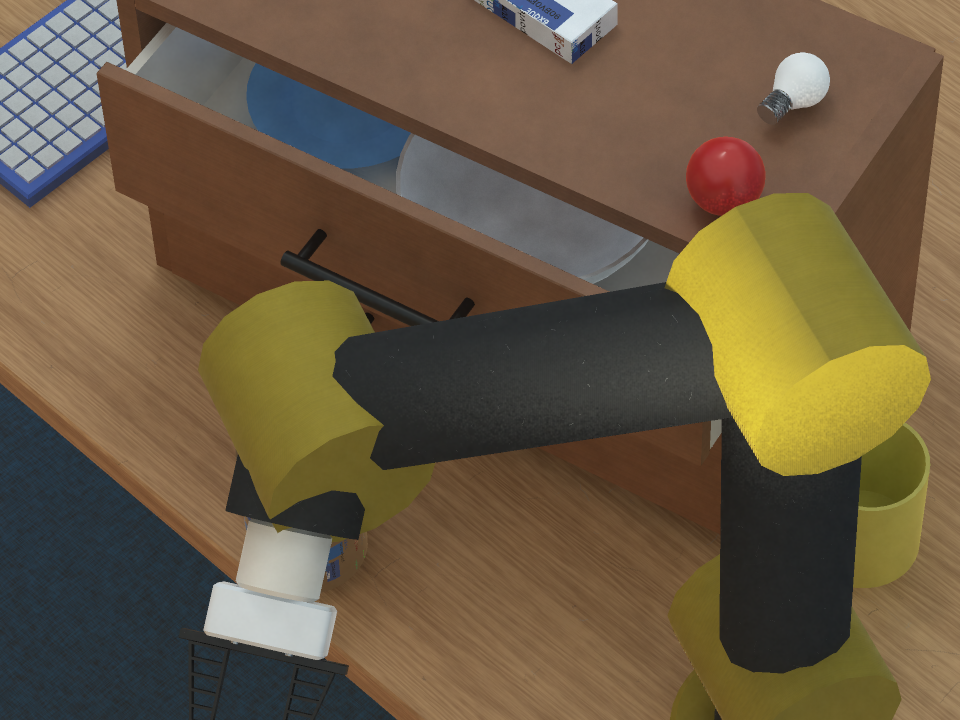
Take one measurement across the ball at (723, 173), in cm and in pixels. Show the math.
Actual size ≈ 4.8 cm
Opposite edges: (689, 190), (759, 157)
Apparent size = √((759 - 689)² + (190 - 157)²) = 77 px
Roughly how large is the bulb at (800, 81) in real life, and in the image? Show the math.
Actual size ≈ 4.4 cm
Opposite edges: (783, 115), (814, 56)
Apparent size = √((814 - 783)² + (115 - 56)²) = 67 px
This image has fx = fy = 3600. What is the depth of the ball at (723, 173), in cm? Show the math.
Depth = focal length × actual size / apparent size = 3600 × 4.8 / 77 = 224.4 cm
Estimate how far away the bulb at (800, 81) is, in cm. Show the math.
Depth = focal length × actual size / apparent size = 3600 × 4.4 / 67 = 236.4 cm
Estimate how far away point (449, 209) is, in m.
2.471
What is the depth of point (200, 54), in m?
2.507
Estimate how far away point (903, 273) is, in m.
2.520
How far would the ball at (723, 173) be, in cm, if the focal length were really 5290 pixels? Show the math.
Depth = focal length × actual size / apparent size = 5290 × 4.8 / 77 = 329.8 cm
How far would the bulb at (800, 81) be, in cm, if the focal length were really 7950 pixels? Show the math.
Depth = focal length × actual size / apparent size = 7950 × 4.4 / 67 = 522.1 cm
